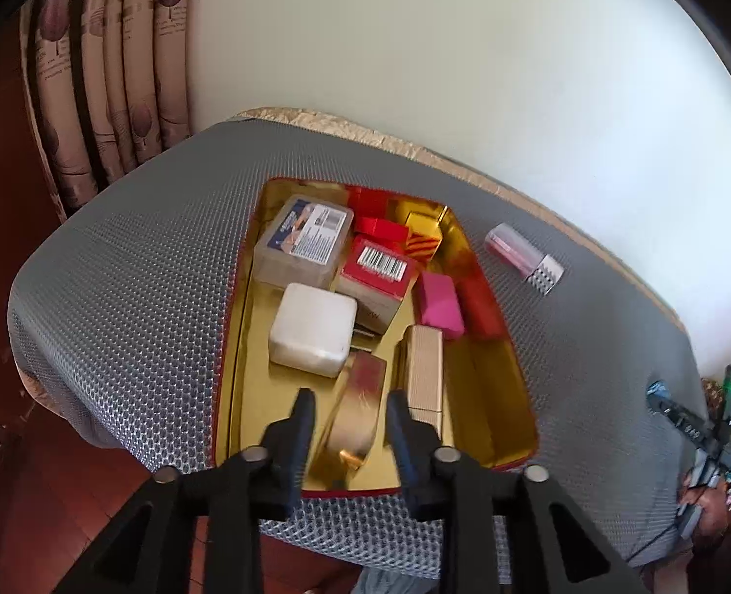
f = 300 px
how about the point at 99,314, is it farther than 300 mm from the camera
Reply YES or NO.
NO.
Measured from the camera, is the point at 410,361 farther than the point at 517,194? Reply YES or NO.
NO.
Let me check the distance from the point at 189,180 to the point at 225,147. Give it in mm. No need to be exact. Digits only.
108
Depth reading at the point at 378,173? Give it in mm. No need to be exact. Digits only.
413
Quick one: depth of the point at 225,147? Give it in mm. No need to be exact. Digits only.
386
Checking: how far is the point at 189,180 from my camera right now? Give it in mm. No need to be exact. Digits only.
316
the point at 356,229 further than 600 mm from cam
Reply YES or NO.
NO.
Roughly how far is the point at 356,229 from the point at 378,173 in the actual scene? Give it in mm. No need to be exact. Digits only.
183
